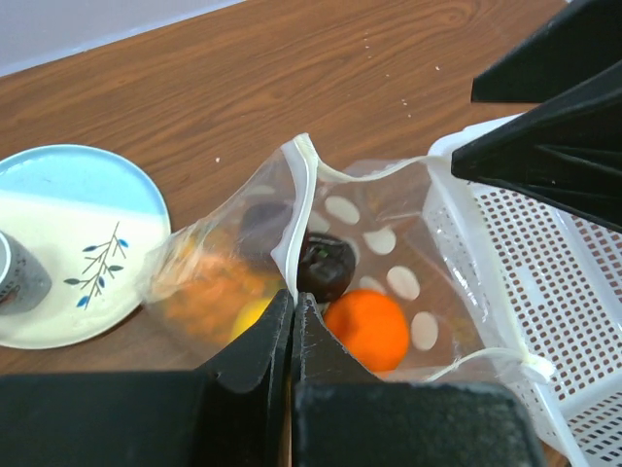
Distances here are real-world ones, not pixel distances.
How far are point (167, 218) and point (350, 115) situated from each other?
0.879 ft

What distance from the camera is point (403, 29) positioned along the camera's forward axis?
22.80 inches

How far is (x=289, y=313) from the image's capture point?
11.8cm

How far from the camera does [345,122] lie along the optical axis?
0.497 meters

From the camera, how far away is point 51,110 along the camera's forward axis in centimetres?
42.5

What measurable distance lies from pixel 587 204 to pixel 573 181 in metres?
0.010

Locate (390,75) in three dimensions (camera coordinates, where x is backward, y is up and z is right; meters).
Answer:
(-0.541, 0.231, 0.105)

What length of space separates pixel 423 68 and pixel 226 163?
1.086 ft

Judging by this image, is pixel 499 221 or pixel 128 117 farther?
pixel 499 221

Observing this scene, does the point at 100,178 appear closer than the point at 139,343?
No

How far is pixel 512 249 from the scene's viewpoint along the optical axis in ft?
1.563

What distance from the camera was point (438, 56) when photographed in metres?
0.573

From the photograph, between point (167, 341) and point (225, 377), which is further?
point (167, 341)

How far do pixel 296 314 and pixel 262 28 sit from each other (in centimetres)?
52.0

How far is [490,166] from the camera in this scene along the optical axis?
0.157 metres

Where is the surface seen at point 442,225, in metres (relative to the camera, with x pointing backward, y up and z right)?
(-0.377, 0.011, 0.125)

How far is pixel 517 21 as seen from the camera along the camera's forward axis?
641 mm
